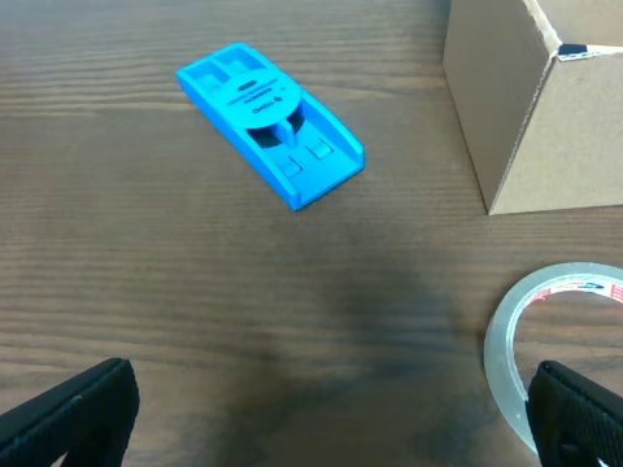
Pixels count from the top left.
To line up on the cardboard at pixel (601, 127), the camera view shows the gripper should go up.
Measured against the claw, the cardboard at pixel (601, 127) lies right.
In the pointing direction, the distance still to close between the jaws and the cardboard at pixel (601, 127) is 107 mm.
